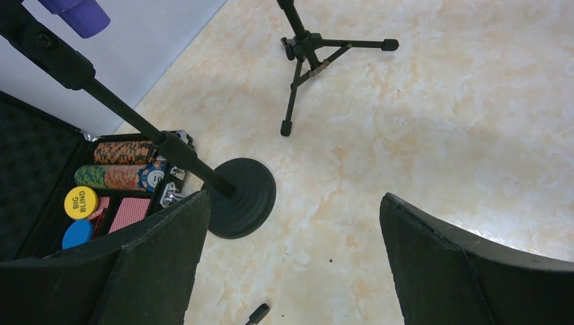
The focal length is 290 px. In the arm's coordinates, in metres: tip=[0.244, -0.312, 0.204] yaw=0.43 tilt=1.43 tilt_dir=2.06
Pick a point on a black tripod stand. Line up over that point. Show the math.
Black tripod stand: pixel (302, 45)
Going straight down, the gripper lands at: (356, 272)
Error right in the picture: about -0.028 m
Error up in the picture: about 0.277 m
Picture right, in the arm's axes = (cos(yaw), sin(yaw)) = (cos(0.43), sin(0.43)) = (0.909, 0.417)
Picture up, in the arm's axes = (-sin(yaw), cos(yaw)) = (-0.417, 0.909)
Move = error right * picture right + error up * picture up = -0.028 * (0.909, 0.417) + 0.277 * (-0.417, 0.909) = (-0.141, 0.240) m
Goal = tip + move = (0.244, -0.312) + (-0.141, 0.240) = (0.103, -0.072) m
Distance to move = sqrt((-0.141)^2 + 0.240^2) = 0.278 m
Lined up to begin with (within 0.02 m)? 0.278 >= 0.02, so no
